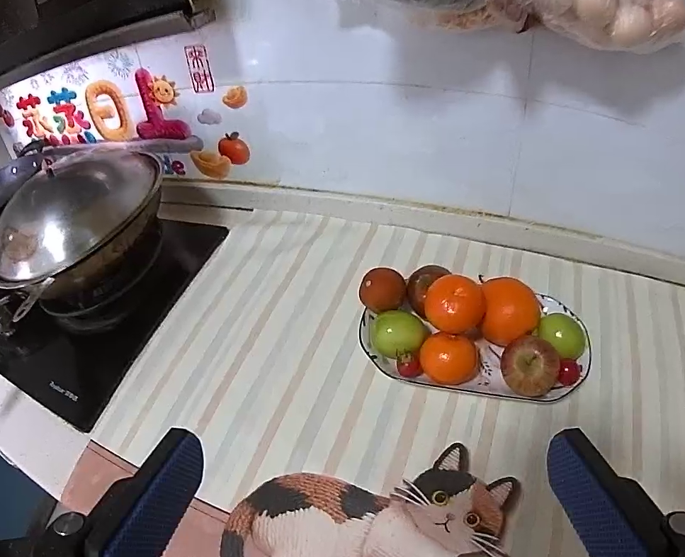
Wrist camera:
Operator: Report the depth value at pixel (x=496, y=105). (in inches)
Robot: Roughly 19 inches
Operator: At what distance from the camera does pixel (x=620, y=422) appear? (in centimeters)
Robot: Roughly 40 centimeters
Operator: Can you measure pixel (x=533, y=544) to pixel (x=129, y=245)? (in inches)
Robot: Roughly 23 inches
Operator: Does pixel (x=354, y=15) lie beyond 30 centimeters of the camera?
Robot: Yes
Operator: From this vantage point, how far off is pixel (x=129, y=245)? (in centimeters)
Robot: Roughly 54 centimeters
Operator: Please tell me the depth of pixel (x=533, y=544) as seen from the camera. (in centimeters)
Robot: Roughly 33 centimeters
